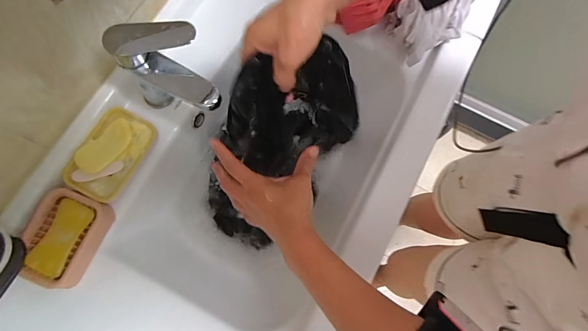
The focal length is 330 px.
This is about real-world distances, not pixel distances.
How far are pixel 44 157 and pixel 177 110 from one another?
19.1cm

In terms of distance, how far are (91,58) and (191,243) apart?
31.5cm

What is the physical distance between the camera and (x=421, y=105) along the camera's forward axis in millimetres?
542

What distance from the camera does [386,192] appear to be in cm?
50.3

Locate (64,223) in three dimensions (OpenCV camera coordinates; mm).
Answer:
(-314, 80, 459)

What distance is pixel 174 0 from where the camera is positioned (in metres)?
0.549

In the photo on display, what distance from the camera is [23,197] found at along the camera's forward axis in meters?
0.461

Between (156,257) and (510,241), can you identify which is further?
(156,257)

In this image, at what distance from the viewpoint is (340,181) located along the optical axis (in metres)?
0.576

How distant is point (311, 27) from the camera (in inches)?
12.97

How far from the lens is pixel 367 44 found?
57.4 cm

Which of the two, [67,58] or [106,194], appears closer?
[67,58]

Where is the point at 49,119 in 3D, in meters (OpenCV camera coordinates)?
(-0.326, -0.061, 0.444)

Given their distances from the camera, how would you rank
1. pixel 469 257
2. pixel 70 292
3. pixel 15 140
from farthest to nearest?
pixel 469 257, pixel 70 292, pixel 15 140

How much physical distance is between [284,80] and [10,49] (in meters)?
0.297

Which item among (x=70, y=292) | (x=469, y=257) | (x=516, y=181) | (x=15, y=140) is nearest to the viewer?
(x=516, y=181)

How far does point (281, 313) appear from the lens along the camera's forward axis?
1.582 feet

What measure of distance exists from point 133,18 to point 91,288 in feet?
1.324

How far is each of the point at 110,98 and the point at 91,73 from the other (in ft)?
0.137

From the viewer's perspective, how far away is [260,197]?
1.312 feet

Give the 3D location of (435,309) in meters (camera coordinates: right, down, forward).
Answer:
(0.135, 0.137, 0.317)

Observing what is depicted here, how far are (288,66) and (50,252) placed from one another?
0.400 meters

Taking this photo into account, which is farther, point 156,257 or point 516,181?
point 156,257
